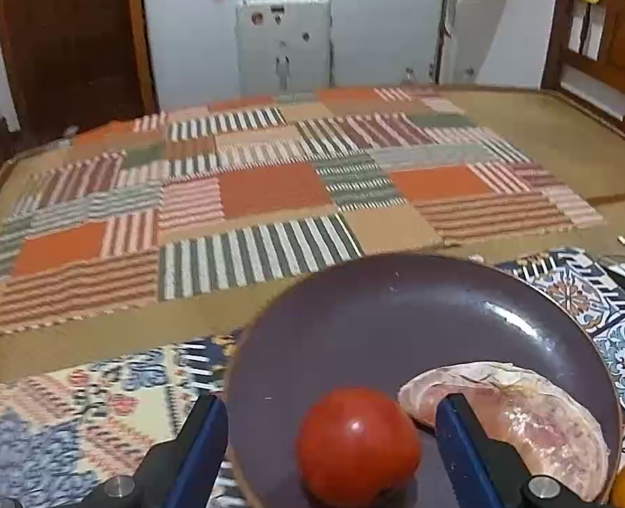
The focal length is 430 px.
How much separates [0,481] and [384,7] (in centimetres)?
222.6

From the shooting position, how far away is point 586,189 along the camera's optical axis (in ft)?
2.58

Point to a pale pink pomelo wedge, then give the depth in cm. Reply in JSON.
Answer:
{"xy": [535, 423], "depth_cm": 15.7}

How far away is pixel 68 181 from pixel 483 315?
3.006 ft

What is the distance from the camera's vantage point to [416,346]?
224mm

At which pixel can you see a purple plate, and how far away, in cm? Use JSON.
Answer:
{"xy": [389, 303], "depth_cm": 24.7}

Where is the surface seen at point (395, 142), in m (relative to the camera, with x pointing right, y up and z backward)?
(0.181, 0.249, -0.924)

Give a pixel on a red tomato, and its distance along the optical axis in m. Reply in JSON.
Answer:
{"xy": [357, 447], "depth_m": 0.137}

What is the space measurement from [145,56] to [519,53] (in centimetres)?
163.6

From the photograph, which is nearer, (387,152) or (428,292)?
(428,292)

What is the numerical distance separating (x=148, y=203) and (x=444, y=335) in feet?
2.14

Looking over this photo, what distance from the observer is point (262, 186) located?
0.77 metres

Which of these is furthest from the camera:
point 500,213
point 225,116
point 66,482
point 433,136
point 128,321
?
point 225,116

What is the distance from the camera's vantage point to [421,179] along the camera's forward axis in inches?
30.96

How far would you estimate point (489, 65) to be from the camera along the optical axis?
1807mm

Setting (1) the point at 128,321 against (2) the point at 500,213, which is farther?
(2) the point at 500,213

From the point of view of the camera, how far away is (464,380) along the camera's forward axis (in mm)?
182

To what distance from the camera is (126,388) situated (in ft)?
0.72

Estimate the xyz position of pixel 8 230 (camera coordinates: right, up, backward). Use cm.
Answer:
(-61.6, 6.1, -71.1)

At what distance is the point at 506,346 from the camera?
0.22 meters
